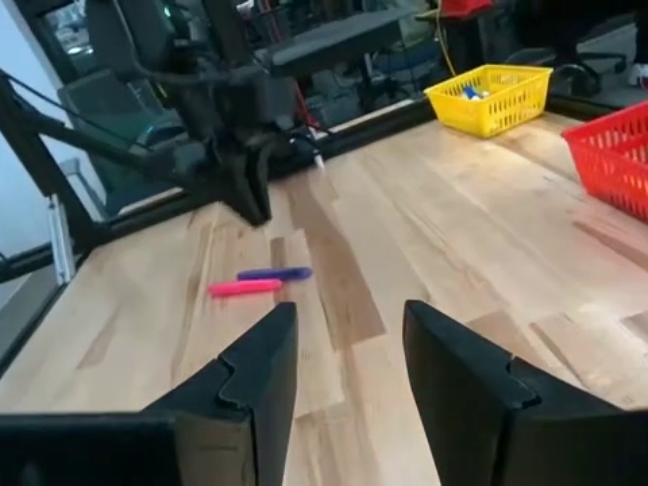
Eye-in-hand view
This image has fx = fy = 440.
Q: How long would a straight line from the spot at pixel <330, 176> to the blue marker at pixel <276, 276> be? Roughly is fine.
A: Best guess: 10 in.
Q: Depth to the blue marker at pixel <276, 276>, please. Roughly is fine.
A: Depth: 18 in.
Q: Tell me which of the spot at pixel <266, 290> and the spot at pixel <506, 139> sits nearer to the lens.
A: The closer one is the spot at pixel <266, 290>.
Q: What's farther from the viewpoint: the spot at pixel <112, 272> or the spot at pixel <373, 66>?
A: That would be the spot at pixel <373, 66>.
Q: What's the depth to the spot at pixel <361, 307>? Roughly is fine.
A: Its depth is about 14 in.
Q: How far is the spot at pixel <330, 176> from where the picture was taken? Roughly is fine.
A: Looks like 26 in.
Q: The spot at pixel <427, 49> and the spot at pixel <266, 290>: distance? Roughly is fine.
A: 116 in
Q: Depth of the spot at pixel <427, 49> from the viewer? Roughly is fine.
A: The spot at pixel <427, 49> sits about 116 in away.
